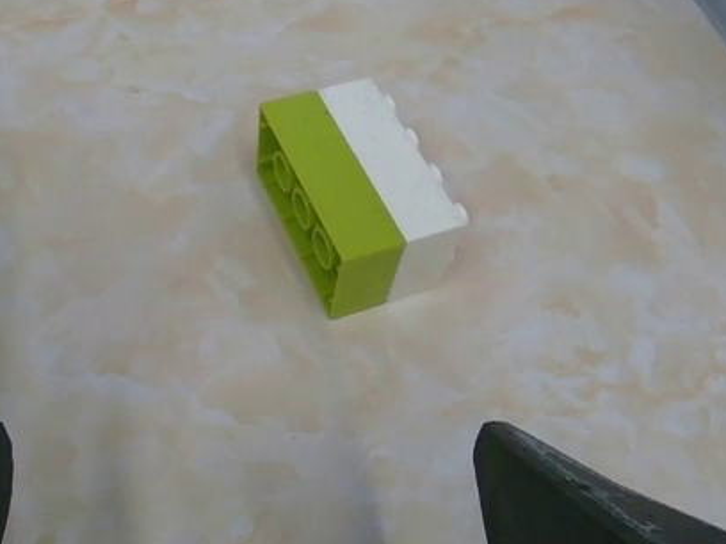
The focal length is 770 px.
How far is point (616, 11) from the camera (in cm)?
31.8
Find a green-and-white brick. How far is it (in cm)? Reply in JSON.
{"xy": [374, 223], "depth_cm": 21.7}
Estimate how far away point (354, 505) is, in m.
0.207
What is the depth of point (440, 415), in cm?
22.2
